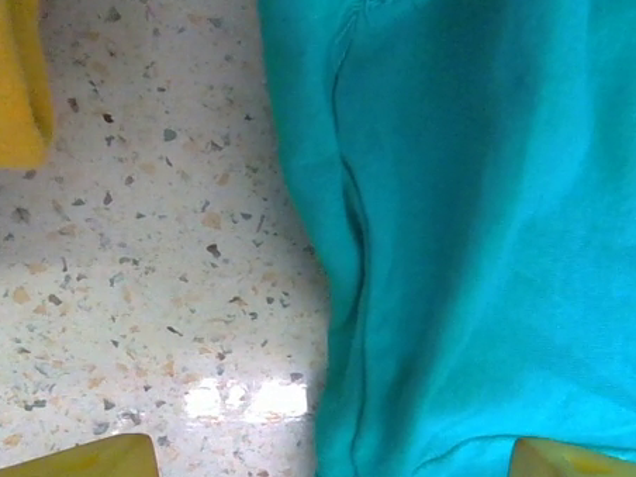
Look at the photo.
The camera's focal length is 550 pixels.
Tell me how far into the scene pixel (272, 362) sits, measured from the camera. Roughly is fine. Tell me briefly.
128 millimetres from the camera.

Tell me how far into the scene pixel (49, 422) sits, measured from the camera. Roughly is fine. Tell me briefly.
126 millimetres from the camera.

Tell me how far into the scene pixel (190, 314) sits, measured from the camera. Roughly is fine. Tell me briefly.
124 millimetres from the camera.

